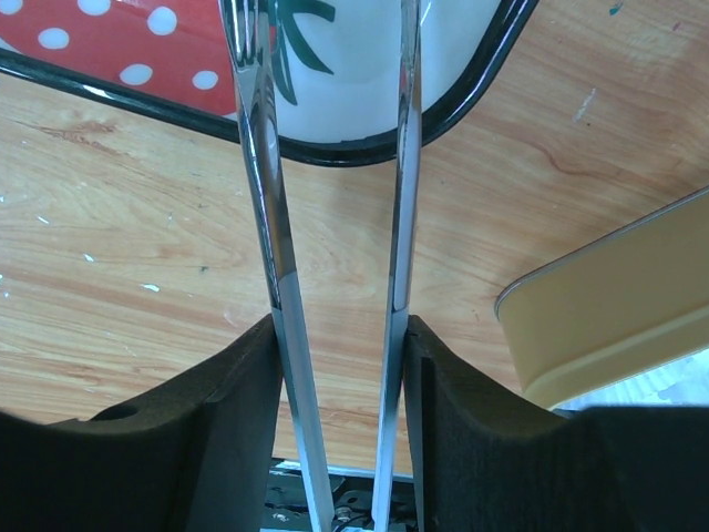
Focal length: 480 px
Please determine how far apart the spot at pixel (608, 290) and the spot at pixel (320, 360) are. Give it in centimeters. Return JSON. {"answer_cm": 13.5}
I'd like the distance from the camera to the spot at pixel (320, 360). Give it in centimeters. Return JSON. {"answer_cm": 24.1}
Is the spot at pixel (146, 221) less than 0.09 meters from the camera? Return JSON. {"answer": false}
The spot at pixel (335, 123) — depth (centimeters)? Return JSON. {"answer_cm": 14.0}
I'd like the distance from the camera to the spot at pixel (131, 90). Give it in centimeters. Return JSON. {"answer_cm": 12.7}
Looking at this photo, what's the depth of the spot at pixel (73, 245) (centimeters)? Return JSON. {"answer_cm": 18.4}
